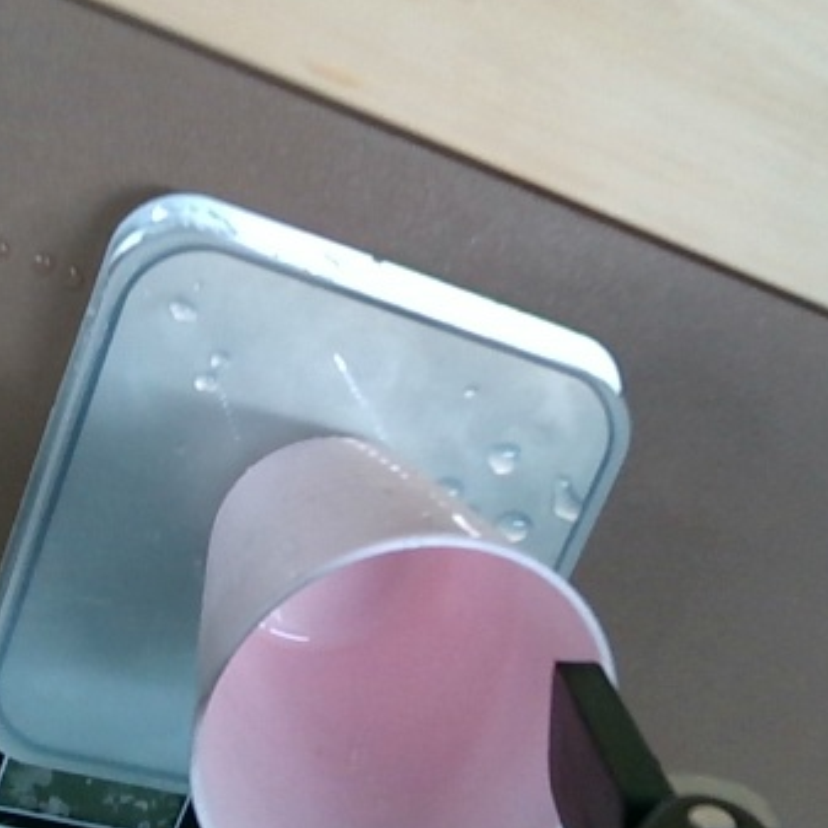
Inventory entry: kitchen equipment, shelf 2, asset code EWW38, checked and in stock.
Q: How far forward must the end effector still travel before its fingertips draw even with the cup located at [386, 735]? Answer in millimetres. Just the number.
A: 38
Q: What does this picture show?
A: A pink cup stands on a square silver platform with water drops on it, on a brown surface, with a dark gripper part at the lower right.
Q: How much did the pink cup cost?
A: The photo can't tell me that
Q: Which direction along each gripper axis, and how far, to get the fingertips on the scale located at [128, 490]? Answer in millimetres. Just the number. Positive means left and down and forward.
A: [39, -23, 69]
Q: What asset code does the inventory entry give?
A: EWW38
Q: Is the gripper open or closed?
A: Can't tell, not enough of it shows
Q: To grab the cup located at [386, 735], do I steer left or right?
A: right
